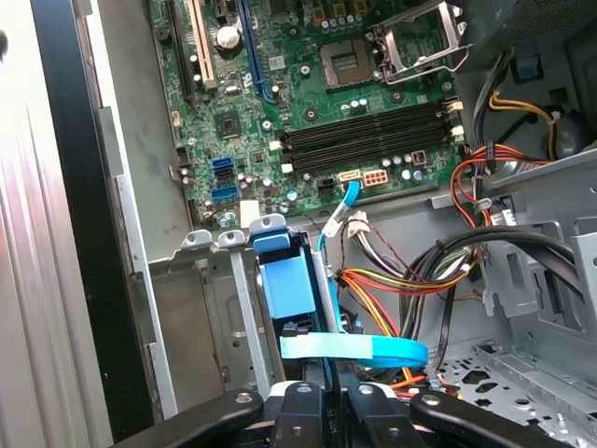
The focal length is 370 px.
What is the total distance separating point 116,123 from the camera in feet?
0.550

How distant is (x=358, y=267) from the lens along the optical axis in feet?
1.066

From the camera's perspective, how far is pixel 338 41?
321mm

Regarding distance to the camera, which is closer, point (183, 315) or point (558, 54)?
point (183, 315)

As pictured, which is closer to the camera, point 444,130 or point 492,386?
point 492,386

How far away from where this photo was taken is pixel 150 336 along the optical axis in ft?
0.537

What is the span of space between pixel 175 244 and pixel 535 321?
0.276 m

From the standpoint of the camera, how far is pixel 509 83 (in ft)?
1.068

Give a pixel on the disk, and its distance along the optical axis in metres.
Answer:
(284,285), 0.173 metres

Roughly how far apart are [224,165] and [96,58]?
150mm

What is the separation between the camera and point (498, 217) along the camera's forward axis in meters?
0.280

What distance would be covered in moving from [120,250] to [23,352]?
268 millimetres

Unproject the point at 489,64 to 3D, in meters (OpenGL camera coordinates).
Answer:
(0.168, 0.144, -0.321)

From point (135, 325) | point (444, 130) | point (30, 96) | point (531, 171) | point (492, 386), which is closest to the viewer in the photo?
point (135, 325)

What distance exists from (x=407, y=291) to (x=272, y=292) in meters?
0.121

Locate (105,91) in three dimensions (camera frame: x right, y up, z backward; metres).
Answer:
(-0.089, 0.063, -0.168)

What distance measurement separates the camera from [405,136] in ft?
1.024

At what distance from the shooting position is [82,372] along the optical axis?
1.094 ft
